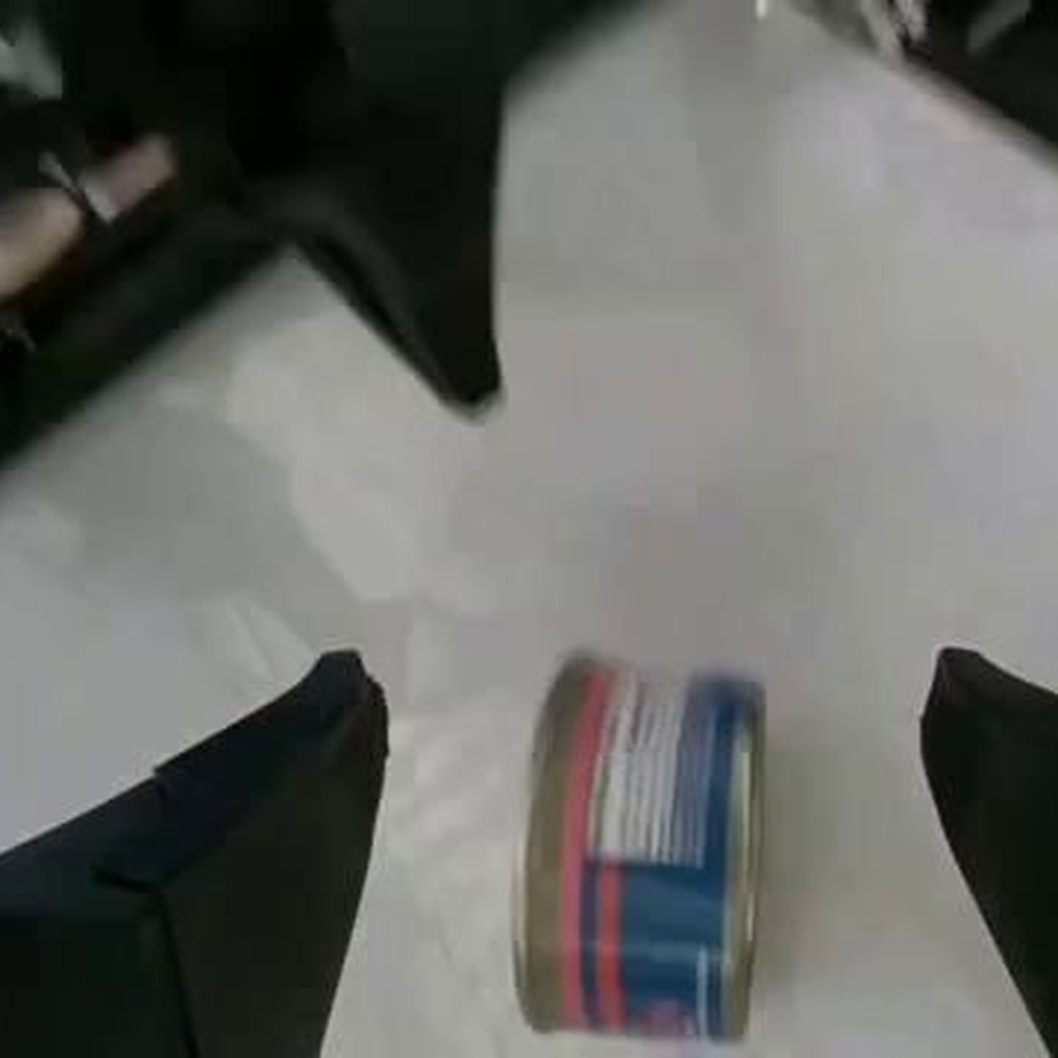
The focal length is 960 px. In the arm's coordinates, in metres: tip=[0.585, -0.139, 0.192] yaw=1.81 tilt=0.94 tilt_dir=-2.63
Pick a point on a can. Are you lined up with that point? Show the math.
Can: at (636, 877)
Spot straight below the gripper: (825, 921)
Offset right in the picture ≈ -0.025 m
Offset up in the picture ≈ -0.002 m
Picture right, in the arm's axes = (cos(yaw), sin(yaw)) = (cos(1.81), sin(1.81)) = (-0.237, 0.972)
Picture up, in the arm's axes = (-sin(yaw), cos(yaw)) = (-0.972, -0.237)
Move = offset right × picture right + offset up × picture up = -0.025 × (-0.237, 0.972) + (-0.002) × (-0.972, -0.237) = (0.008, -0.024) m
New position = tip + move = (0.585, -0.139) + (0.008, -0.024) = (0.593, -0.163) m
Distance to move = √(0.008² + (-0.024)²) = 0.025 m
Lined up (within 0.02 m)? 0.025 ≥ 0.02, so no
